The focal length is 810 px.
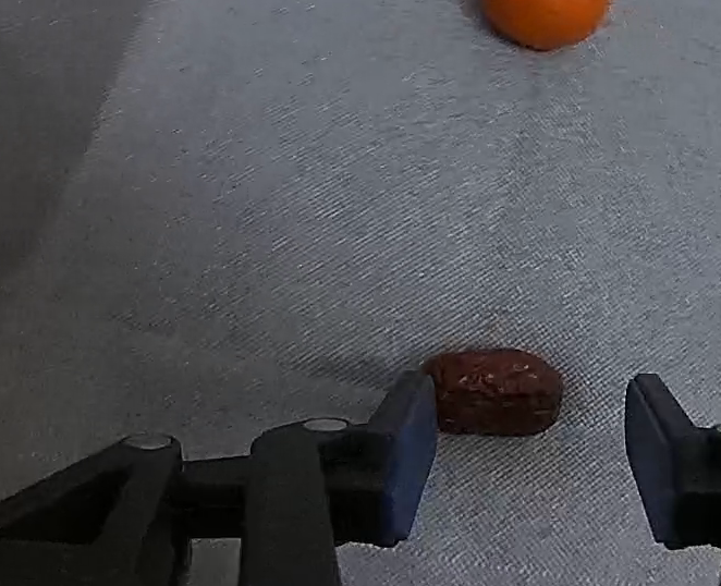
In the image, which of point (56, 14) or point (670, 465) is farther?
point (56, 14)

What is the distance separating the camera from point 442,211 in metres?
0.209

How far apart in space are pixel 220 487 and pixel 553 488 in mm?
109

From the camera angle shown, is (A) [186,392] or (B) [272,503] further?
(A) [186,392]

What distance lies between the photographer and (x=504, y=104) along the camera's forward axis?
0.721ft

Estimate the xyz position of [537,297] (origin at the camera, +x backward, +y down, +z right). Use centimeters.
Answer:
(-20.1, 0.1, 4.4)

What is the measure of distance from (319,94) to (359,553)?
12.1 cm

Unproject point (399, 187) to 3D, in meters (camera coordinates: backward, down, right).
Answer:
(-0.211, -0.027, 0.010)

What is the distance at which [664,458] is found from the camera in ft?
0.343

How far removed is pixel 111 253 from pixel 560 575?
134 mm

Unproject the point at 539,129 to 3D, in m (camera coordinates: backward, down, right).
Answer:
(-0.218, -0.045, 0.049)

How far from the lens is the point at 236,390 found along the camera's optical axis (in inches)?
7.54

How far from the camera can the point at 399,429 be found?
0.369 feet

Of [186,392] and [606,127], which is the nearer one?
[186,392]

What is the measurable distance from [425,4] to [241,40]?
56 mm

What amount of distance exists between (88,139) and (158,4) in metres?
0.045

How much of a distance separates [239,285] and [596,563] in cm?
10.8

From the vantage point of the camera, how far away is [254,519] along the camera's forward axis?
83mm

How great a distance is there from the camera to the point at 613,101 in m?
0.221

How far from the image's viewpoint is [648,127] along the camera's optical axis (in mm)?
218

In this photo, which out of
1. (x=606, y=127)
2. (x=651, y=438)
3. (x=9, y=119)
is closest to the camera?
(x=651, y=438)

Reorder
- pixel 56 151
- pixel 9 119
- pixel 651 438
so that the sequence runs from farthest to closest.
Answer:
pixel 56 151 → pixel 9 119 → pixel 651 438

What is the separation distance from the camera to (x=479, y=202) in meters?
0.210
